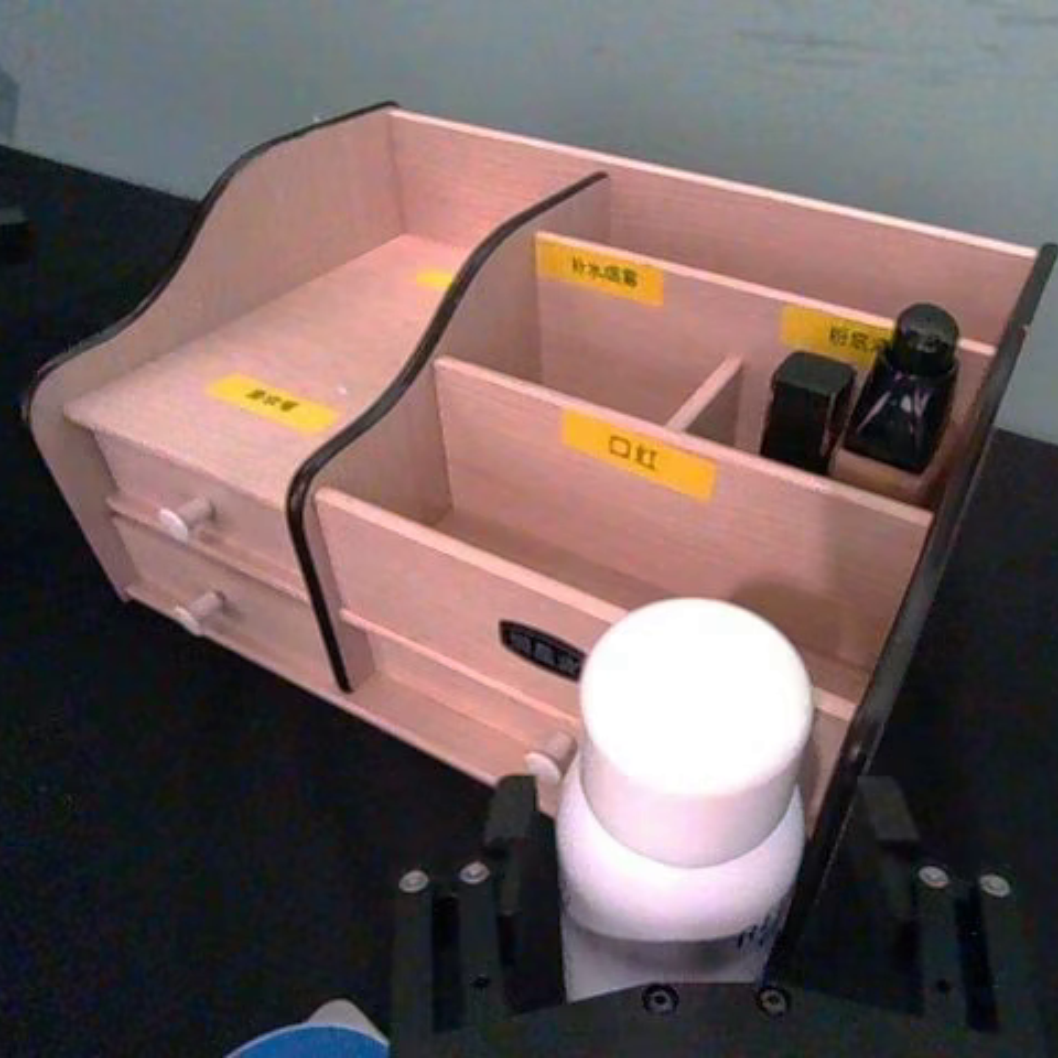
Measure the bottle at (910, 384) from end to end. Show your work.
True span ~ 4.3 cm
Edge pixels: (883, 462), (939, 306)
Apparent span = sqrt((939 - 883)**2 + (462 - 306)**2) = 166 px
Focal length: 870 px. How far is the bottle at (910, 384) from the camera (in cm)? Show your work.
Distance from the camera = focal length * true span / apparent span = 870 * 4.3 / 166 = 22.5 cm
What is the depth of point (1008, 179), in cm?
38.6
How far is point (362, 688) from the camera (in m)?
0.29
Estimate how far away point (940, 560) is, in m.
0.21
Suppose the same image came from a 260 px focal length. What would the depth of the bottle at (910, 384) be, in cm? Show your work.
Distance from the camera = focal length * true span / apparent span = 260 * 4.3 / 166 = 6.7 cm
